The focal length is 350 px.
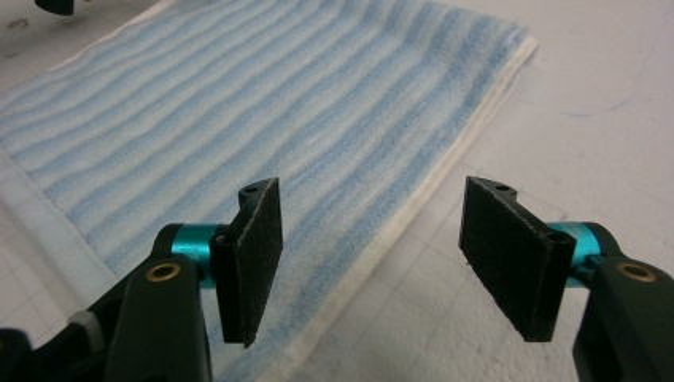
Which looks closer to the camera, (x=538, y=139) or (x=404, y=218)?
(x=404, y=218)

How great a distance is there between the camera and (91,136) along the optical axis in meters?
0.198

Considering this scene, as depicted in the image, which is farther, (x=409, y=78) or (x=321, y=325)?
(x=409, y=78)

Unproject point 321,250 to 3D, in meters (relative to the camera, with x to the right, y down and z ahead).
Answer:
(-0.006, 0.025, 0.144)

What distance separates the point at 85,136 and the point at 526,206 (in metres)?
0.236

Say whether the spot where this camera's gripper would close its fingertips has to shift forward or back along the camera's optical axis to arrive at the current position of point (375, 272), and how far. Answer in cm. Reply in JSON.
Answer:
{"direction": "forward", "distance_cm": 2.5}

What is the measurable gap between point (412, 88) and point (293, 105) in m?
0.070

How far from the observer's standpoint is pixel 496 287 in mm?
82

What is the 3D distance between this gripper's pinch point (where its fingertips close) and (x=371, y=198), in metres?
0.046

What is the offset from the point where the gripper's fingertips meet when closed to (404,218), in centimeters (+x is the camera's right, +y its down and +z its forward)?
(2.1, 0.6, 3.8)

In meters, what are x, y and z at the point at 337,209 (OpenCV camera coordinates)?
(0.001, 0.008, 0.155)

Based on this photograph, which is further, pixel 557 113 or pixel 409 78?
pixel 409 78

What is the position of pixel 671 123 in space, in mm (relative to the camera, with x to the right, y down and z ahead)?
(166, -33, 170)

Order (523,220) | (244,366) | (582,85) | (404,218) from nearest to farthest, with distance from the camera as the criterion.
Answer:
(523,220) → (244,366) → (404,218) → (582,85)

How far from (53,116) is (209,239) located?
8.07 inches

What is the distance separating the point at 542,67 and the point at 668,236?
11.3 cm

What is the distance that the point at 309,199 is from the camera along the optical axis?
0.159 m

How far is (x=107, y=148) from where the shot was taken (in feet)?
0.625

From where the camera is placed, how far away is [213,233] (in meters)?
0.078

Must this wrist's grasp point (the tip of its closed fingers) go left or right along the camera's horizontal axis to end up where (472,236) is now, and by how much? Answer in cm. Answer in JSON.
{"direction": "right", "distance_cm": 2.8}

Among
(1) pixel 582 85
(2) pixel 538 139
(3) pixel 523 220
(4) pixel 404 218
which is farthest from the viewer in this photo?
(1) pixel 582 85

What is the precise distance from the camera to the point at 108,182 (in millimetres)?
176

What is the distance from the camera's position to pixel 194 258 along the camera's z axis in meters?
0.076

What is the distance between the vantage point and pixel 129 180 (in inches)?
6.91

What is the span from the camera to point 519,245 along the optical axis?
7.4cm

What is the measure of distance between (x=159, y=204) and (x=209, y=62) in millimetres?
113

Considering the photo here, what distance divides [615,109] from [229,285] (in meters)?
0.209
